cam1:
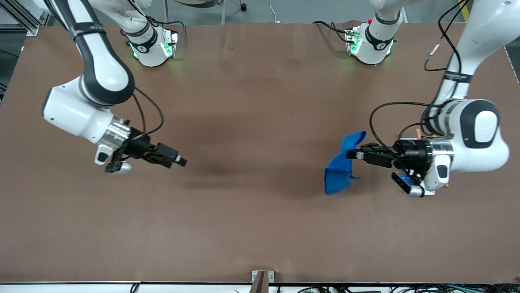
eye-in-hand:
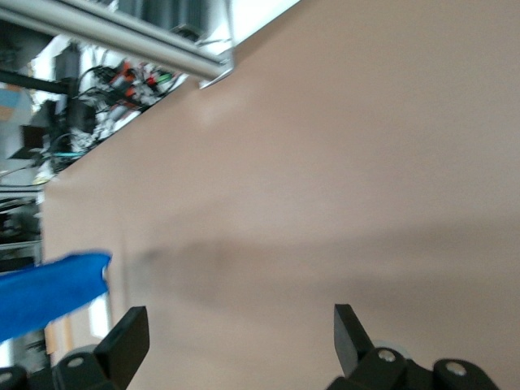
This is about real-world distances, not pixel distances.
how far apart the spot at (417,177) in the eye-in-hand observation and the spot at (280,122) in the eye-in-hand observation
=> 8.2 in
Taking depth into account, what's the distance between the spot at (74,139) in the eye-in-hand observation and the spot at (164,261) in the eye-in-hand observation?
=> 23.7 in
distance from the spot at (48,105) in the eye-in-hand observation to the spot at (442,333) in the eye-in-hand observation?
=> 49.9 in
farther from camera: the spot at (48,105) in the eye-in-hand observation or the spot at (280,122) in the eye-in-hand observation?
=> the spot at (48,105) in the eye-in-hand observation
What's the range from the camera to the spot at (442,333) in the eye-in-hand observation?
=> 12.9 in
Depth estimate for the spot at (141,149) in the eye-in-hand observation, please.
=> 28.9 in
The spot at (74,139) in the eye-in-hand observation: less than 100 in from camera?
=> yes
